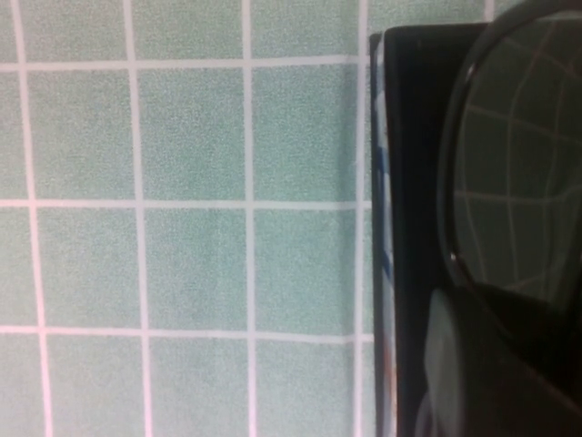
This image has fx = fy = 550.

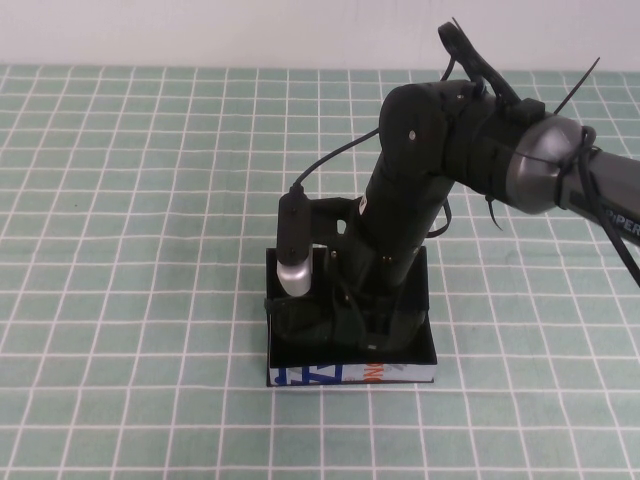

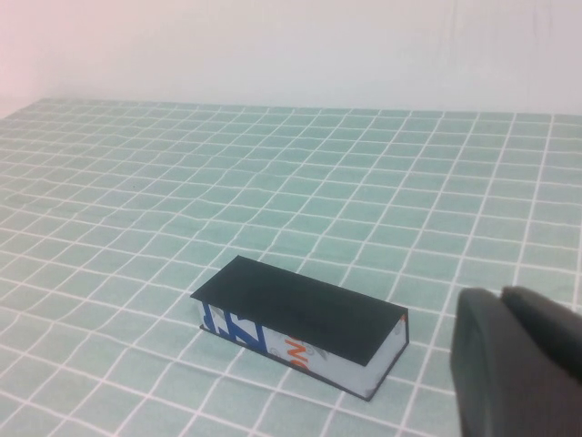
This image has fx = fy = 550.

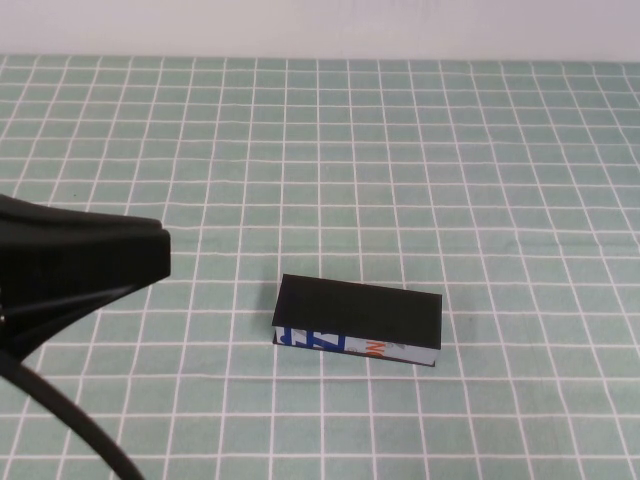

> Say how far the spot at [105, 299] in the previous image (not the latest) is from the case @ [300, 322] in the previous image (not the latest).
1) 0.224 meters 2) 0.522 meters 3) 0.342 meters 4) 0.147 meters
1
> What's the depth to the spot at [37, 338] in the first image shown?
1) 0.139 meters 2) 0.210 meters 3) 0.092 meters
2
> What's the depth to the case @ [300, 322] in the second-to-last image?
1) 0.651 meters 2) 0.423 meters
2
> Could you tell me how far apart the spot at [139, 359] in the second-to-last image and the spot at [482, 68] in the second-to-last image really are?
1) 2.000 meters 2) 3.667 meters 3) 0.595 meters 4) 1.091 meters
3
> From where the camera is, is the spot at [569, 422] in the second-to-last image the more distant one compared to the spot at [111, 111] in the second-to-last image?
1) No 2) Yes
1
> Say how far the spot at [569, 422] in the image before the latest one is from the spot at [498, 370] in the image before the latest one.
0.016 meters
